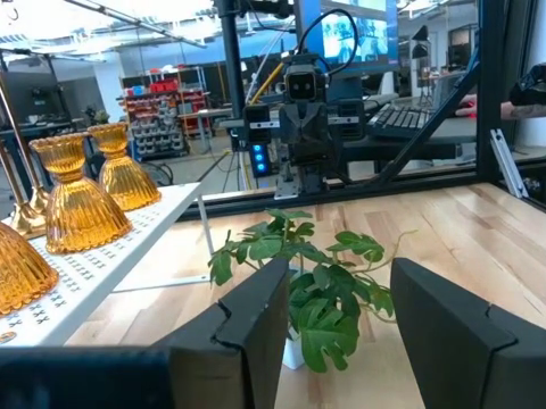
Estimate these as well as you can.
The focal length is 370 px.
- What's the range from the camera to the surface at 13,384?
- 1.5 inches
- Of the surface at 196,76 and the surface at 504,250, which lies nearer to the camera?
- the surface at 504,250
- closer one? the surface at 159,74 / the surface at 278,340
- the surface at 278,340
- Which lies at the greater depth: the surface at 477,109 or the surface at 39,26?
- the surface at 39,26
